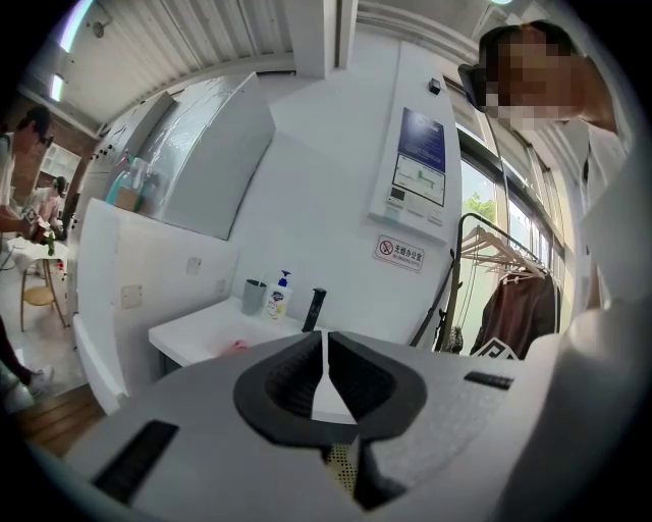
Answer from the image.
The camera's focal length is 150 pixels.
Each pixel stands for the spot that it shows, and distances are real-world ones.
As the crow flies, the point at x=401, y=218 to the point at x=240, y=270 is 78 cm.
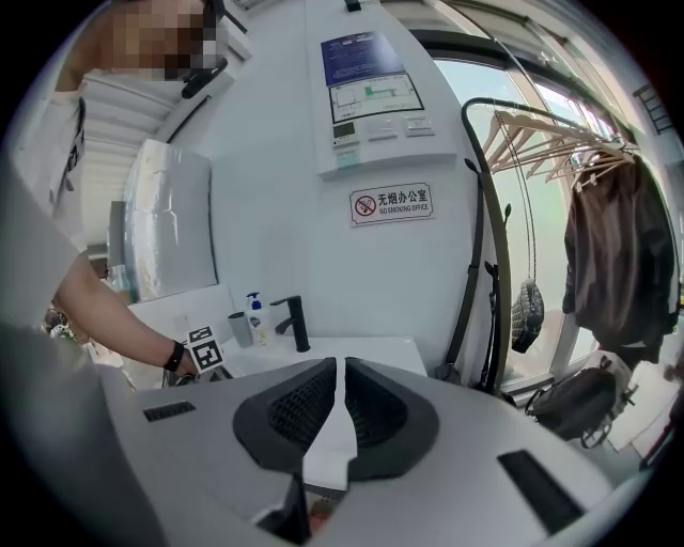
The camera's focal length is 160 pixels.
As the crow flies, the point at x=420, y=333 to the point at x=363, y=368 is 48 cm.
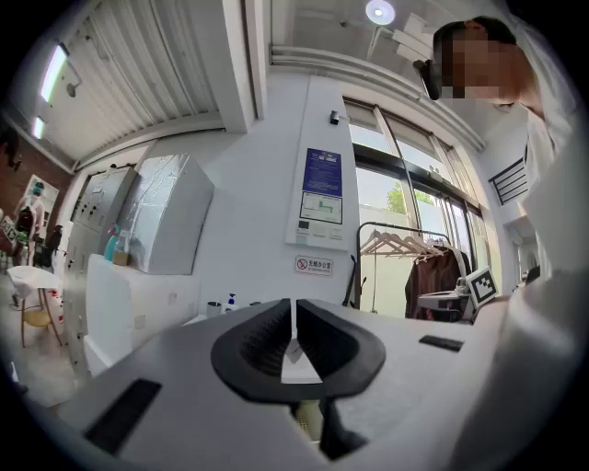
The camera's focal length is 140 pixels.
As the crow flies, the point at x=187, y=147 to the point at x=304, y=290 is 177 cm.
